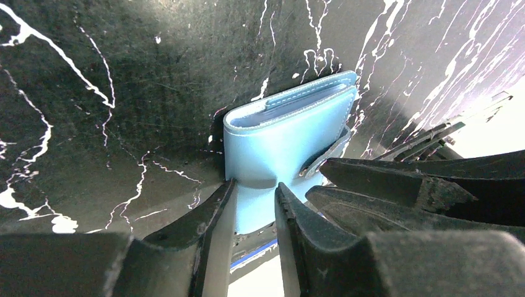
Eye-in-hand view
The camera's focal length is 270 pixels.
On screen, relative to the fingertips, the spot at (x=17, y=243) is lower.
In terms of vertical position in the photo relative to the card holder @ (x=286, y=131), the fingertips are further down.
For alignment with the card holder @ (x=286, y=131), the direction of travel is right.
